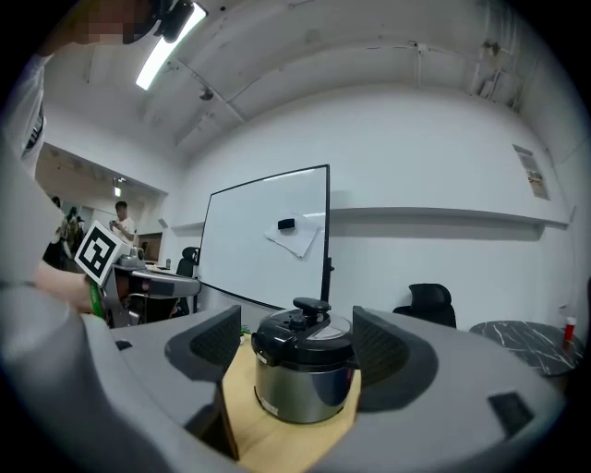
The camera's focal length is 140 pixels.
From the lens, pixel (209,280) is about 106 centimetres away.
The picture puts pixel (207,176) at a depth of 172 centimetres.
Pixel (171,236) appears at a camera distance of 204 centimetres.
Judging by eye, pixel (319,114) is 110 centimetres from the camera.
